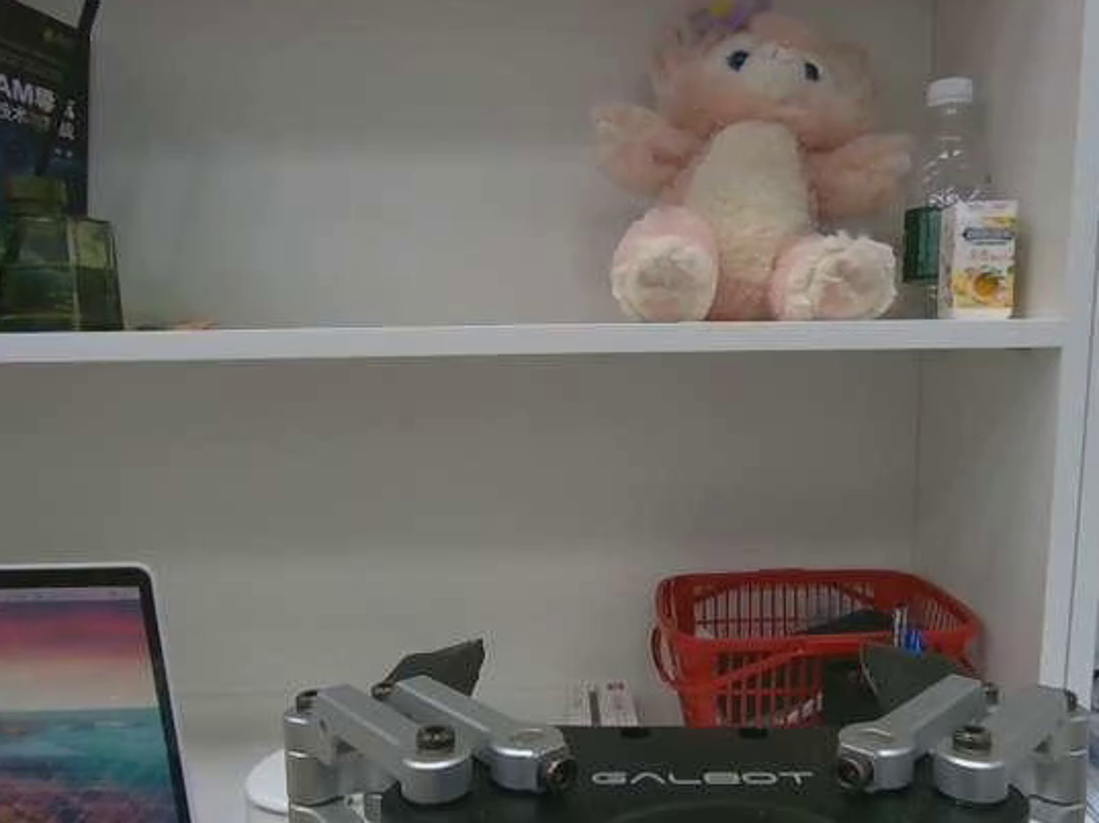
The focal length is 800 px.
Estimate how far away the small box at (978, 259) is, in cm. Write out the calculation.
Real size ≈ 4.8 cm
Edge pixels: (939, 258), (1013, 261)
Size in the image = √((1013 − 939)² + (261 − 258)²) = 74 px
Depth = focal length × real size ÷ size in the image = 800 × 4.8 ÷ 74 = 51.9 cm
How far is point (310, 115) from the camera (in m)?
0.704
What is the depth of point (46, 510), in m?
0.752
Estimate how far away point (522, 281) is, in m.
0.733
